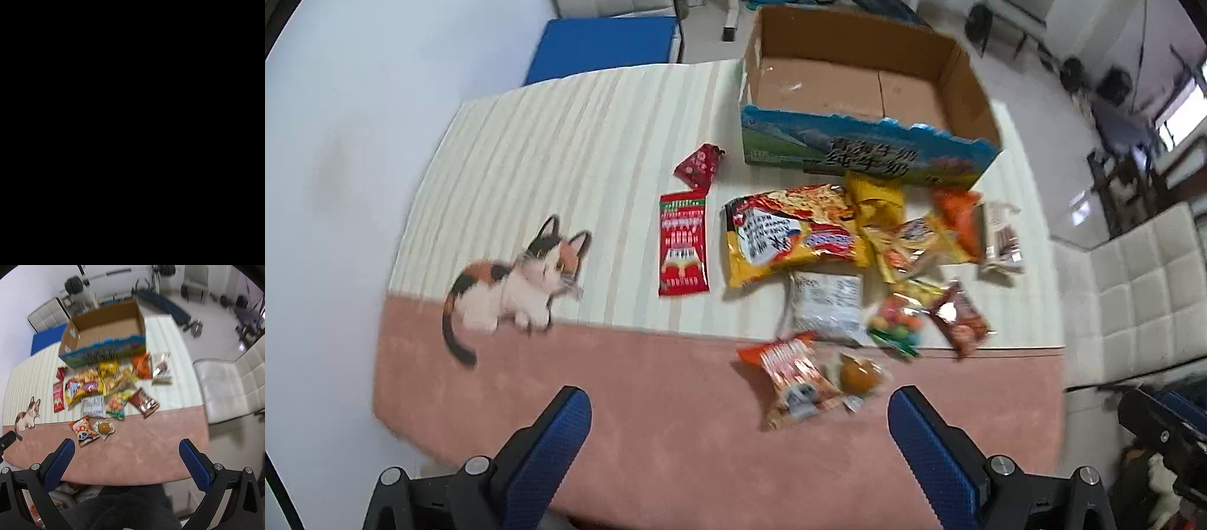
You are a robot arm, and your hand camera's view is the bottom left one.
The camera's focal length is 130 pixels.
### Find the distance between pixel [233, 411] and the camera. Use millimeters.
about 634 mm

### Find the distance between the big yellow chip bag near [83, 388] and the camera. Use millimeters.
about 447 mm

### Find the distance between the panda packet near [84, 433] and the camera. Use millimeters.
about 410 mm

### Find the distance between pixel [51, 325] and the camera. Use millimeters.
about 972 mm

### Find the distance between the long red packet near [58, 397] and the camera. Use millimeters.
about 482 mm

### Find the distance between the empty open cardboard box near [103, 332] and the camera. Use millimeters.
about 547 mm

